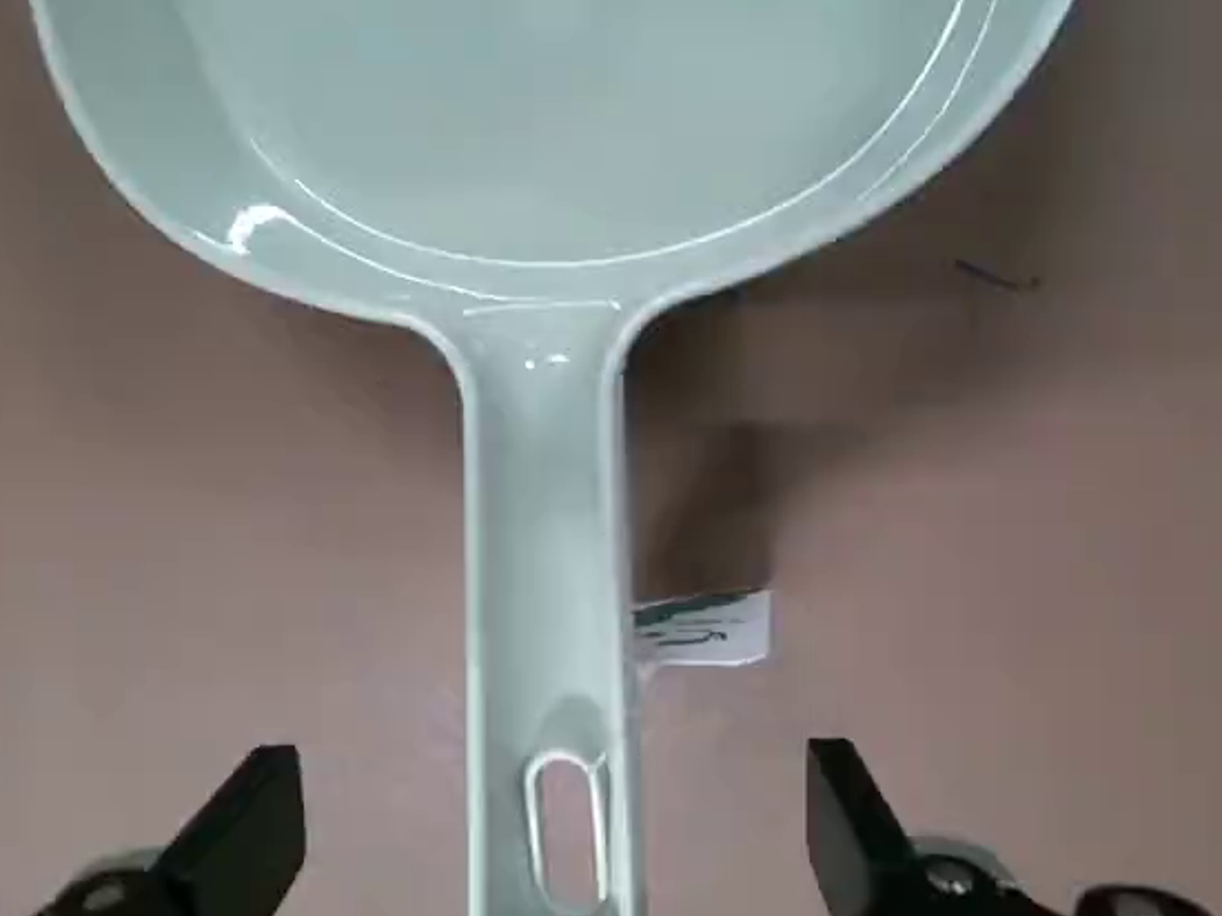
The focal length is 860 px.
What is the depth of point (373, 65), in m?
0.205
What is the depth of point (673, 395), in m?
0.219
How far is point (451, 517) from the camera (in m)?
0.233
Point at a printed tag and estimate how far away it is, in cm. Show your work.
Pixel: (701, 630)
Edge pixels: (701, 595), (707, 664)
Apparent size = sqrt((707 - 701)^2 + (664 - 595)^2) = 69 px
True size: about 1.9 cm
Distance = focal length * true size / apparent size = 860 * 1.9 / 69 = 23.7 cm
